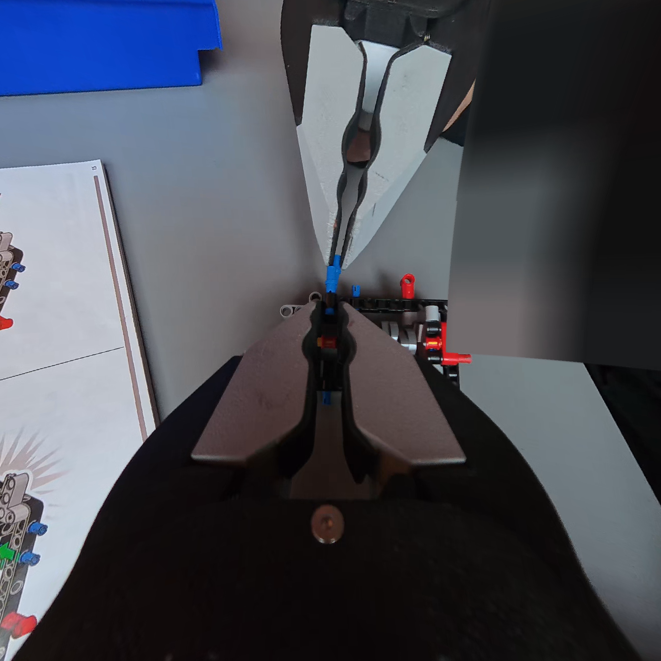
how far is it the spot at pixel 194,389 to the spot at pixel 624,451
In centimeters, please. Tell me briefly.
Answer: ~28.4 cm
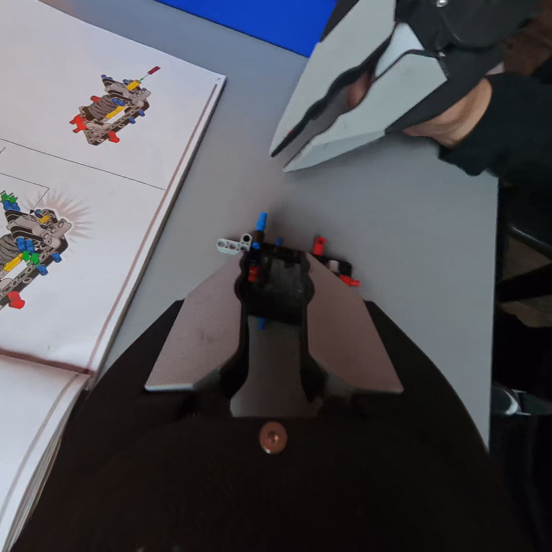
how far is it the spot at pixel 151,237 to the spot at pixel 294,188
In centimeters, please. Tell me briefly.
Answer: ~12.2 cm
